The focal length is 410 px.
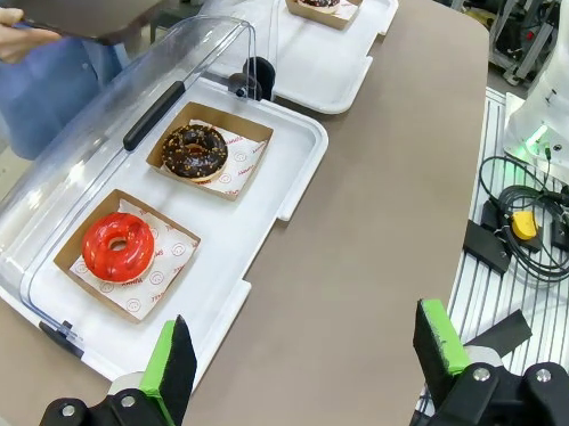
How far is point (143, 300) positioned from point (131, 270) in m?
0.040

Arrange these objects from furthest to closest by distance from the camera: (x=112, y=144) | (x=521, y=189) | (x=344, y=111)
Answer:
(x=521, y=189), (x=344, y=111), (x=112, y=144)

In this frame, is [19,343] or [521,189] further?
[521,189]

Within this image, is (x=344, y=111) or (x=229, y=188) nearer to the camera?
(x=229, y=188)

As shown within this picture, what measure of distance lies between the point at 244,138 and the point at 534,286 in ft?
2.033

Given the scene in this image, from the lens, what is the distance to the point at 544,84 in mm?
780

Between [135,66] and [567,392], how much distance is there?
47.0cm

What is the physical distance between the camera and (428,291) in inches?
20.93

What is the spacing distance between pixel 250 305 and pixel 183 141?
0.807ft

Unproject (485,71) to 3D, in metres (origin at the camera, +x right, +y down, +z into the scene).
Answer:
(0.443, -0.305, 0.797)

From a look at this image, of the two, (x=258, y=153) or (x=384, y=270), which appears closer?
(x=384, y=270)

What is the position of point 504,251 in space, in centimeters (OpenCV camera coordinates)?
(42.8, 7.7, 72.7)

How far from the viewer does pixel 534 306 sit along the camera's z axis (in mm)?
688

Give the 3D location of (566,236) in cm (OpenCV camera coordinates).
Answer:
(61.6, 5.7, 75.8)

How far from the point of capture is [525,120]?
863 millimetres

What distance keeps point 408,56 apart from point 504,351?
1.955 feet

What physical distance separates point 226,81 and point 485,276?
0.586 meters

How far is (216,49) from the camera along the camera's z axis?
45.1cm

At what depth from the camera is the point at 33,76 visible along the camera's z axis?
539 millimetres

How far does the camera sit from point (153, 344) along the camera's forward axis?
17.53 inches

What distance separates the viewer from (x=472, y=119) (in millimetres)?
711

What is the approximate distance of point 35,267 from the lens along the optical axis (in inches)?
12.74

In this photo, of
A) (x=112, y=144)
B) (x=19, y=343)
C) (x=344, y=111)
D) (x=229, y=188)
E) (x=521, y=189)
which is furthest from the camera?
(x=521, y=189)
